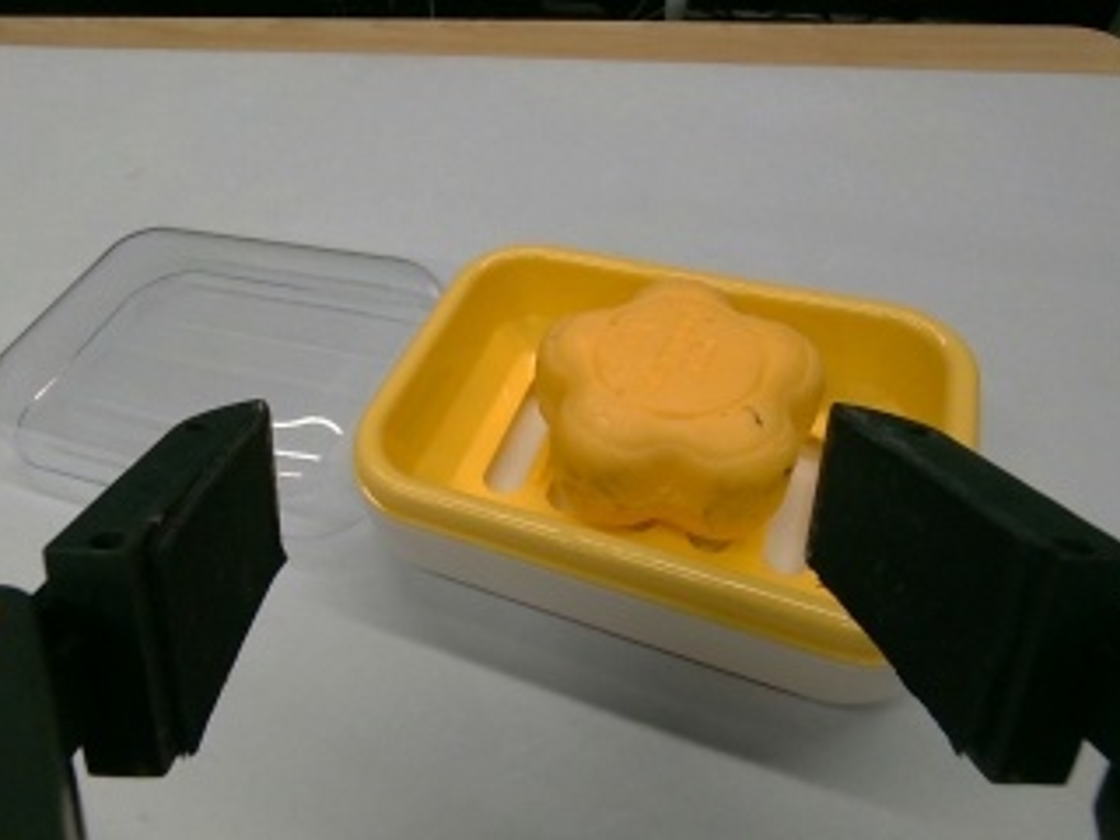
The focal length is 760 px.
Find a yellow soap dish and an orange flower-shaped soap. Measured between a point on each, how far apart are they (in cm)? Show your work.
Yellow soap dish: at (894, 362), depth ≈ 18.2 cm
Orange flower-shaped soap: at (673, 407), depth ≈ 15.6 cm
Gap across the image ≈ 6.1 cm
Depth gap = 18.2 - 15.6 = 2.6 cm
Distance = √(gap across the image² + depth gap²) = √(6.1² + 2.6²) = 6.6 cm
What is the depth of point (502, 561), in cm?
16.0
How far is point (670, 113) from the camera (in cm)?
31.8
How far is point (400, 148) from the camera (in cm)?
32.4
